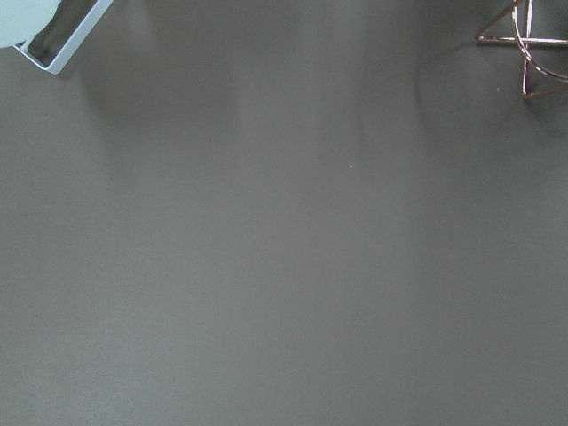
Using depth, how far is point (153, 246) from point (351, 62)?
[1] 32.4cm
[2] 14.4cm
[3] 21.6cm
[3]

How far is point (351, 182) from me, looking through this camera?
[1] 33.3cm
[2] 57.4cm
[1]

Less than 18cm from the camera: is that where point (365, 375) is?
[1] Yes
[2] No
[2]

